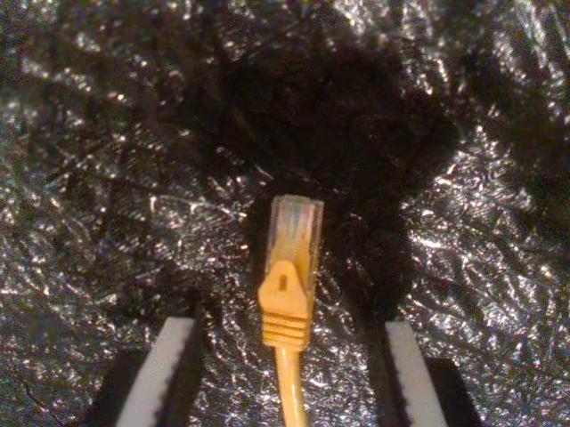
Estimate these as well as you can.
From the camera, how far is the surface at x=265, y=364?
0.151 meters.
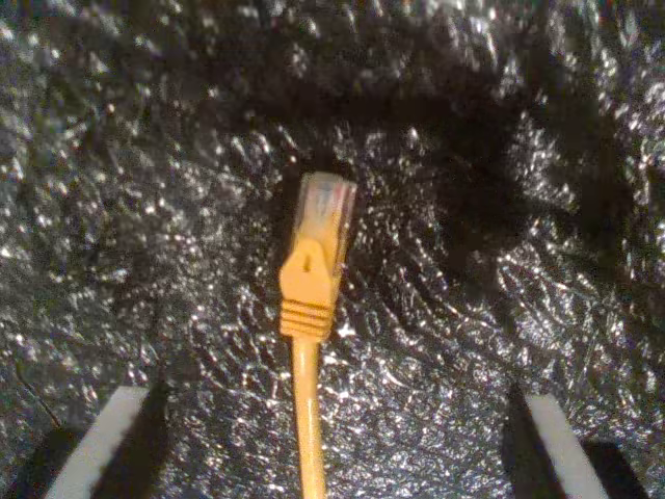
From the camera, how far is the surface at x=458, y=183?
0.143 meters.
